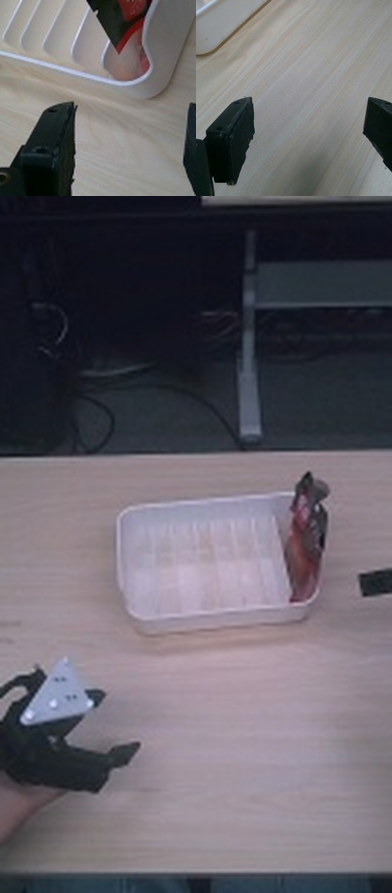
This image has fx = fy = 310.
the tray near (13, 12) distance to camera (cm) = 27
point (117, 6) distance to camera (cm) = 15
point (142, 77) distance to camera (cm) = 20
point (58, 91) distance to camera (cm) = 30
